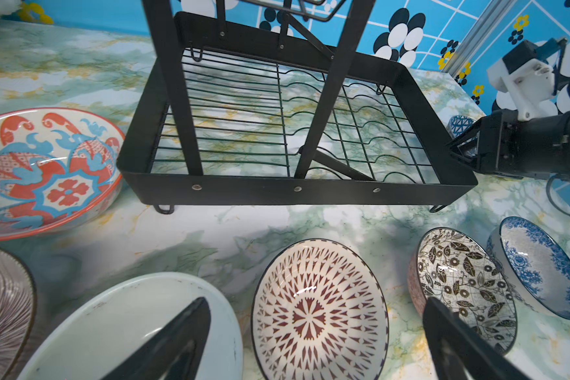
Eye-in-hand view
Suppose the image were accidentally flipped left-to-right. On which side of centre would the plain white bowl at pixel 123,322 then be, left or right? Answer: right
If I flick the plain white bowl at pixel 123,322 sideways toward whichever left-or-right border of the image is farthest, does it go right or left? Answer: right
